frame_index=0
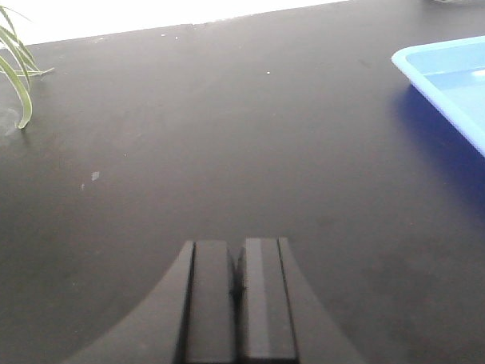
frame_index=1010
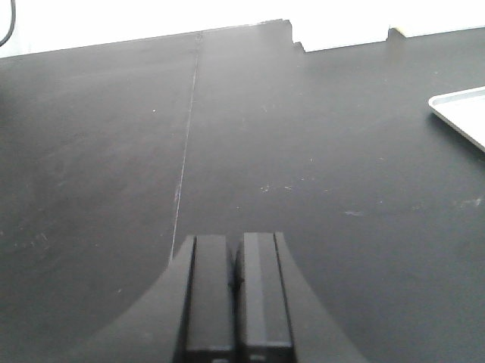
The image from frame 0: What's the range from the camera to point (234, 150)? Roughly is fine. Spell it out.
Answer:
thirty-nine centimetres
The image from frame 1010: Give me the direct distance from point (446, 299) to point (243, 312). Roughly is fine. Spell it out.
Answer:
twenty-one centimetres
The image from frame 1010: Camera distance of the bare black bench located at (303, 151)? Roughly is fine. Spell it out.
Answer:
thirty-eight centimetres
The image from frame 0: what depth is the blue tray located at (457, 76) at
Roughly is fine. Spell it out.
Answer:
forty-five centimetres
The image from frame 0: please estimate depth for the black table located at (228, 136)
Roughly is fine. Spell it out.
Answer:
forty-two centimetres
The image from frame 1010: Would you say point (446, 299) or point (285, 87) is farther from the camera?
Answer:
point (285, 87)
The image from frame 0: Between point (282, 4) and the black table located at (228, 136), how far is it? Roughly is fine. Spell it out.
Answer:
forty-six centimetres
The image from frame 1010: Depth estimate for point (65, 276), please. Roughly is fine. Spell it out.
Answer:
twenty-nine centimetres
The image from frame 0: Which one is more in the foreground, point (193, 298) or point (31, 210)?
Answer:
point (193, 298)
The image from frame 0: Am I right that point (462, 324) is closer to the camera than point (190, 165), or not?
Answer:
yes
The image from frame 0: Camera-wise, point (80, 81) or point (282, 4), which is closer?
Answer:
point (80, 81)
